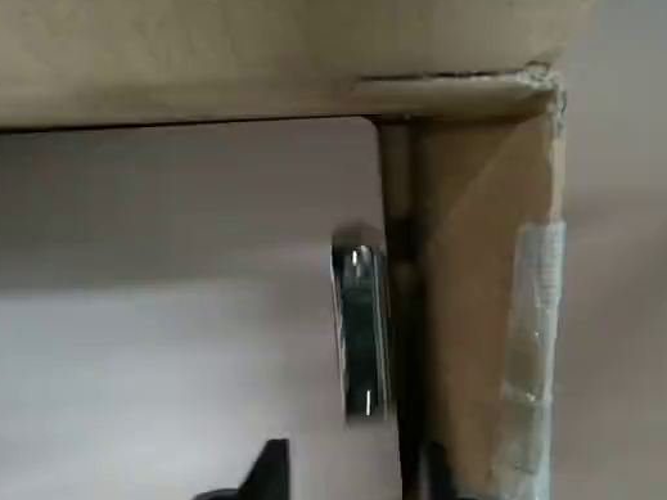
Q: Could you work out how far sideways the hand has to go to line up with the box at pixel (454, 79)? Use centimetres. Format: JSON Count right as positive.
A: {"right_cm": 2.7}
